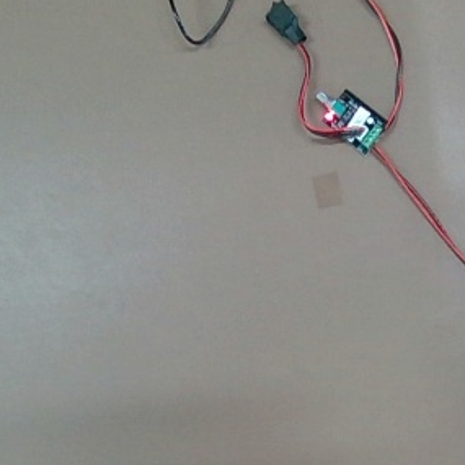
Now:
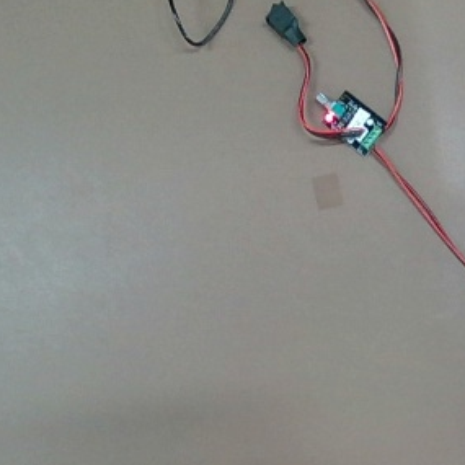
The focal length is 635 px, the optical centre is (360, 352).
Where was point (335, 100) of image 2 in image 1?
[335, 98]
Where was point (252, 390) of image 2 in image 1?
[252, 389]
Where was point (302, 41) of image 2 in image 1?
[302, 39]
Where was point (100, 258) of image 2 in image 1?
[100, 257]
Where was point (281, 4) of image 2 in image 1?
[281, 2]
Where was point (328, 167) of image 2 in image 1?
[329, 166]
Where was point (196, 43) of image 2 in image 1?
[196, 41]
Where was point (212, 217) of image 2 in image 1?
[212, 216]
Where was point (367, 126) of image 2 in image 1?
[368, 125]
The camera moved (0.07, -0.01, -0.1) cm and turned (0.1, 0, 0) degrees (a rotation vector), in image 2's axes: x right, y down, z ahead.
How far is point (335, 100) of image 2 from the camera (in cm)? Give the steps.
Same point in image 1: (335, 98)
Lens distortion: small
Corrected for the turn = (335, 98) rotated by (-0.1, 0, 0) degrees = (335, 99)
Disparity in y = 99 − 100 = -1 px, too small to triangulate
Depth by eye ≈ 55.9 cm
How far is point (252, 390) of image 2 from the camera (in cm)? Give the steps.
Same point in image 1: (252, 389)
Lens distortion: small
Corrected for the turn = (252, 389) rotated by (-0.1, 0, 0) degrees = (252, 390)
Disparity in x = 252 − 252 = 0 px, too small to triangulate
Depth by eye ≈ 59.4 cm
